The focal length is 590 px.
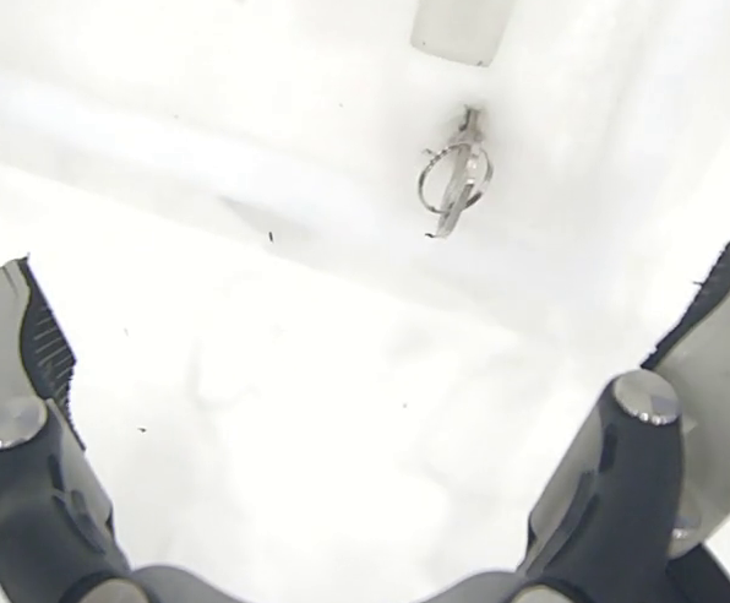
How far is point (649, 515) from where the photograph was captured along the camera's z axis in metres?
0.074

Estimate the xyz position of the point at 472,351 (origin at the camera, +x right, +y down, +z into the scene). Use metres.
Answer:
(0.037, 0.018, 0.219)

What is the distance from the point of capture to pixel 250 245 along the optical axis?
0.215 m

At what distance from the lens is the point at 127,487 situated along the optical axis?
0.911 feet

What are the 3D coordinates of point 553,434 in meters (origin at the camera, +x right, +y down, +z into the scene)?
(0.069, 0.050, 0.229)

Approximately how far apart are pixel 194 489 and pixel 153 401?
0.048 m

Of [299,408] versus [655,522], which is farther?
[299,408]

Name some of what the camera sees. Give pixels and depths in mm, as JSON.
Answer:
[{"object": "key", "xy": [457, 170], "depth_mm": 156}]

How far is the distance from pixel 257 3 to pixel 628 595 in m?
0.152

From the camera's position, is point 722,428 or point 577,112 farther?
point 577,112

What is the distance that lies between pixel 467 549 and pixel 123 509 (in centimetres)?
16.0

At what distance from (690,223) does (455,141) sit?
0.087 metres

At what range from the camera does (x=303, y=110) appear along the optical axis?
15.9cm

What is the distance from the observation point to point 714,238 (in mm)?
187

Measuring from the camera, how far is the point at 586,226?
0.157 metres

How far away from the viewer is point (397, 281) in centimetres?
21.1

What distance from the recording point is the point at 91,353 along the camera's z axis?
0.248 meters
